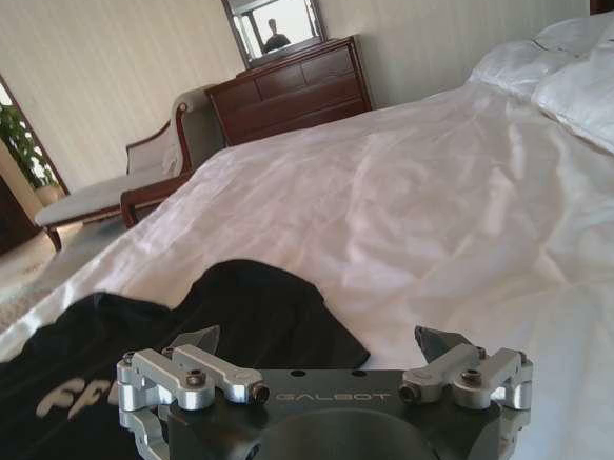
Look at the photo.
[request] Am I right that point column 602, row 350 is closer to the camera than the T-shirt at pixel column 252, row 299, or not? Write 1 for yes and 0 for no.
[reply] 1
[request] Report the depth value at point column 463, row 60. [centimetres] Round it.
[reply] 314 centimetres.
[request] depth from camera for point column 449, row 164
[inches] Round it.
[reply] 30 inches.
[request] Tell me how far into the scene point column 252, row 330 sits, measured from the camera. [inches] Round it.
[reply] 19 inches.
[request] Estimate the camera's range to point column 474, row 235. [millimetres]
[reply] 532 millimetres.
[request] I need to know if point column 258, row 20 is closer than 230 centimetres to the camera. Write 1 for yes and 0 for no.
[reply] 0
